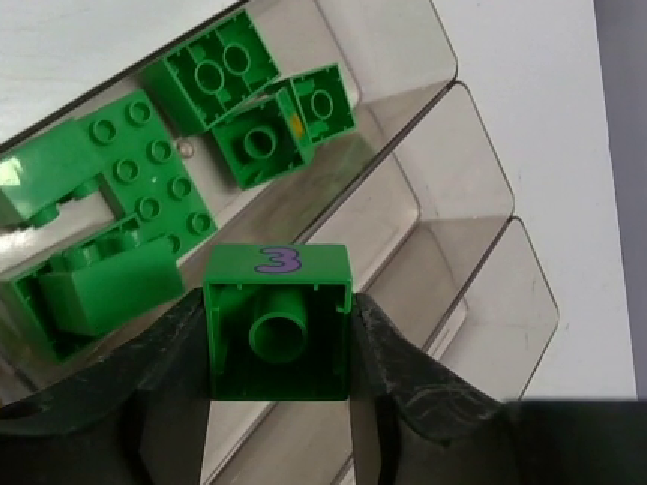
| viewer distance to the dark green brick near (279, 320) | 14 centimeters. |
